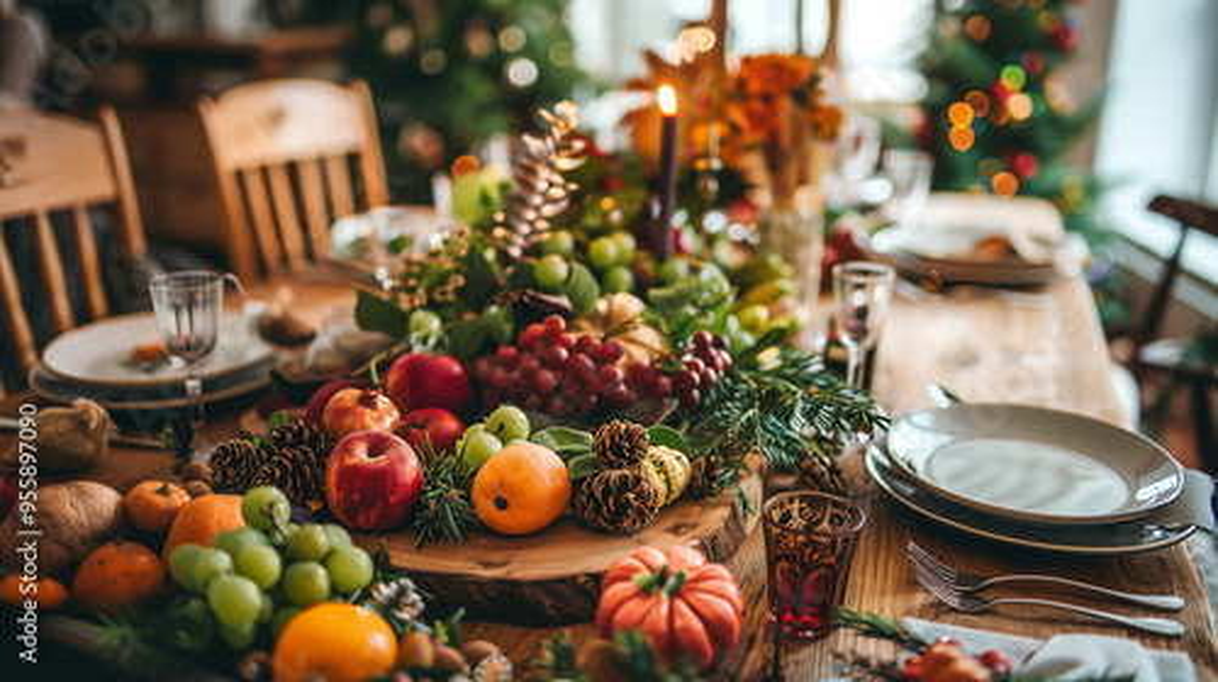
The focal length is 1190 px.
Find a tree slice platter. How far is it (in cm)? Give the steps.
Pixel: (559, 561)
Opposite edges: (417, 585), (753, 522)
Apparent span = √((753 - 417)² + (585 - 522)²) = 342 px
Physical span ≈ 24.2 cm
Depth = focal length × physical span / apparent span = 1190 × 24.2 / 342 = 84.2 cm
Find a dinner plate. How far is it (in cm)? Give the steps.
Pixel: (1019, 532)
Opposite edges: (868, 473), (1187, 537)
Apparent span = √((1187 - 868)² + (537 - 473)²) = 325 px
Physical span ≈ 24.7 cm
Depth = focal length × physical span / apparent span = 1190 × 24.7 / 325 = 90.4 cm
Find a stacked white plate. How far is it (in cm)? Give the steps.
Pixel: (1031, 478)
Opposite edges: (868, 451), (1194, 527)
Apparent span = √((1194 - 868)² + (527 - 451)²) = 335 px
Physical span ≈ 28.0 cm
Depth = focal length × physical span / apparent span = 1190 × 28.0 / 335 = 99.5 cm
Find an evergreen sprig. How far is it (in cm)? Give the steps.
Pixel: (778, 407)
Opposite edges: (690, 420), (870, 398)
Apparent span = √((870 - 690)² + (420 - 398)²) = 181 px
Physical span ≈ 14.9 cm
Depth = focal length × physical span / apparent span = 1190 × 14.9 / 181 = 98.0 cm
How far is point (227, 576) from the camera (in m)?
0.734
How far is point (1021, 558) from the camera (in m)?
0.915
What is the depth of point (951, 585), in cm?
87.1
